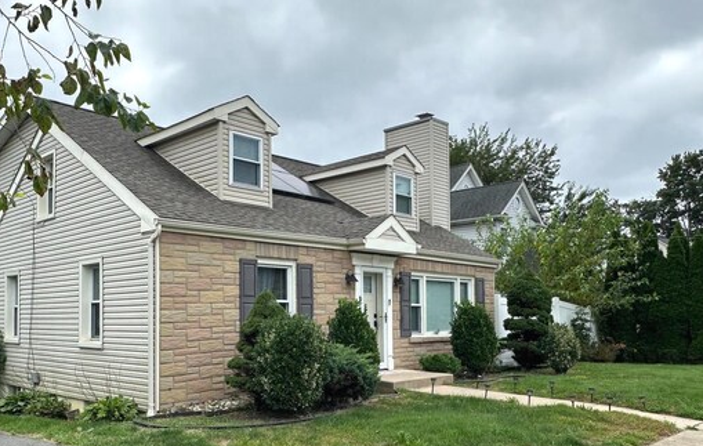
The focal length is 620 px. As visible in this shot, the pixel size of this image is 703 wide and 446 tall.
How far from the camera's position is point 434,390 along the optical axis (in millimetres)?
11881

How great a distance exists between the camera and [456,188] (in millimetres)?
33360

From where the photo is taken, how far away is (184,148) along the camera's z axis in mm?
12816

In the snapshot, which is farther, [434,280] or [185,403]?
[434,280]

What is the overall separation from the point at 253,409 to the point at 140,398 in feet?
5.99

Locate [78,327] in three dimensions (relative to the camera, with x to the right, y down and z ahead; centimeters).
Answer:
(-508, 195, 1116)

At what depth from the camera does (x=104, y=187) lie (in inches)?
426

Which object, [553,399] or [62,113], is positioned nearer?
[553,399]

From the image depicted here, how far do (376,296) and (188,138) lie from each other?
533 cm

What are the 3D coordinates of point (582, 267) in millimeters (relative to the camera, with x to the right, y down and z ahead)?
(7176, 1385, 19686)

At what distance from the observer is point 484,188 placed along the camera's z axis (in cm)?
2883

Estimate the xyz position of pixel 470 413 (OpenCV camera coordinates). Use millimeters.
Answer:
(1692, 2727, 8884)

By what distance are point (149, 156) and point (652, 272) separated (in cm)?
1562

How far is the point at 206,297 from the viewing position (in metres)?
10.3

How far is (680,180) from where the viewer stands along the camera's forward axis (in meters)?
51.2

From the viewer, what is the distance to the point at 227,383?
945 centimetres

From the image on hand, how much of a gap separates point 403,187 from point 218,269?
7.27 meters

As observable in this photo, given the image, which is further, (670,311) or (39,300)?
(670,311)

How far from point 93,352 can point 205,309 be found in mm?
2411

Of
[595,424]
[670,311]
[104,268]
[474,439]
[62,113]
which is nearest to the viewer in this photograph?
[474,439]

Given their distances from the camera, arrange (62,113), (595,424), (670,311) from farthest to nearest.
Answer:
1. (670,311)
2. (62,113)
3. (595,424)

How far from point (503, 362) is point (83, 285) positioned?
11.0 metres

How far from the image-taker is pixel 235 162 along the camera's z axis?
491 inches
